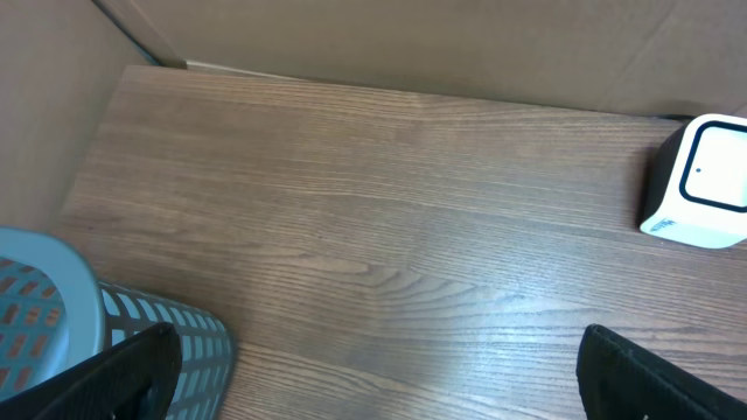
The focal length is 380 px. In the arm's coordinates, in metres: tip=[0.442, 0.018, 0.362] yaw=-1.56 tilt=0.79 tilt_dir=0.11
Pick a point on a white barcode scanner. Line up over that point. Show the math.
White barcode scanner: at (696, 200)
Where the gripper would land: (404, 341)
Offset right in the picture ≈ 0.306 m
Offset up in the picture ≈ 0.141 m
Picture right, in the arm's axes = (cos(yaw), sin(yaw)) = (cos(-1.56), sin(-1.56)) = (0.011, -1.000)
Picture up, in the arm's axes = (-sin(yaw), cos(yaw)) = (1.000, 0.011)
Move = offset right × picture right + offset up × picture up = 0.306 × (0.011, -1.000) + 0.141 × (1.000, 0.011) = (0.144, -0.304) m
New position = tip + move = (0.442, 0.018) + (0.144, -0.304) = (0.586, -0.286) m
Distance to move = √(0.144² + (-0.304)²) = 0.336 m
Lined up already (within 0.02 m)? 0.336 ≥ 0.02, so no
